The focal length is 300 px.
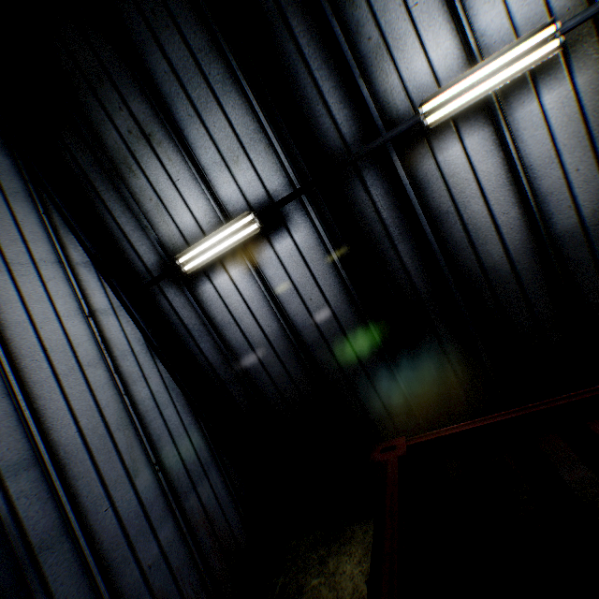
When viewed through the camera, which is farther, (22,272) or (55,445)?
(22,272)

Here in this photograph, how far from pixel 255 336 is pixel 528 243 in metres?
4.90

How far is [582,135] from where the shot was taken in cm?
415

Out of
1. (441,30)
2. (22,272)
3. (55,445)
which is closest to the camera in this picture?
(55,445)

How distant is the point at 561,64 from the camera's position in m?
3.97

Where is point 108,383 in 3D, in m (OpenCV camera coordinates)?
(-3.05, 1.33, 4.77)

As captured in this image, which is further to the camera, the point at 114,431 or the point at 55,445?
the point at 114,431

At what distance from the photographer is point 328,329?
18.6ft

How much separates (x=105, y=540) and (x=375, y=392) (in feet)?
15.3

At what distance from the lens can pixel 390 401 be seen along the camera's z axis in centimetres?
589

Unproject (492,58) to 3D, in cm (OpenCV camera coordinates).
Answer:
(238, -297, 369)

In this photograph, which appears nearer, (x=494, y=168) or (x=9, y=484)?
(x=9, y=484)

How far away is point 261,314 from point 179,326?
184 cm

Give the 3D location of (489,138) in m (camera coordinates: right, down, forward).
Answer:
(2.75, -2.33, 4.35)

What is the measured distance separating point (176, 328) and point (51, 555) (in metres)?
3.70

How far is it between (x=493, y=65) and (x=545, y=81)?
97 centimetres

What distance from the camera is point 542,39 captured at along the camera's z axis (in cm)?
365

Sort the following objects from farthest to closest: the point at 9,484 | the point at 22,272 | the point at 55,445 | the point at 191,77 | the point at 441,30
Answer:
the point at 191,77 > the point at 22,272 > the point at 441,30 > the point at 55,445 > the point at 9,484

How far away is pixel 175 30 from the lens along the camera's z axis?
4648 mm

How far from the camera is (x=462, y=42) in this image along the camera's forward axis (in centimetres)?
408

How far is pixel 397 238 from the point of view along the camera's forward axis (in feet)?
16.3

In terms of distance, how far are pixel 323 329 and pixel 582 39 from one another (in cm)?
539

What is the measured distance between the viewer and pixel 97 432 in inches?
170
